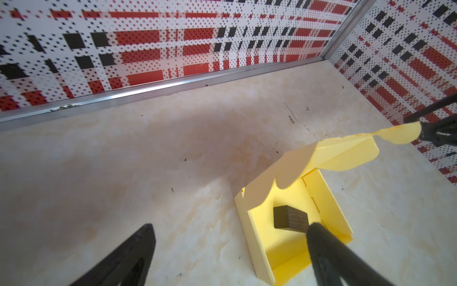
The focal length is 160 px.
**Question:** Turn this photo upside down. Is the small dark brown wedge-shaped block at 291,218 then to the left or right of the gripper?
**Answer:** Left

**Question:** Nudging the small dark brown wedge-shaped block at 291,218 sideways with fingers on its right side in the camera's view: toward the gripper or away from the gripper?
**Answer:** Toward the gripper

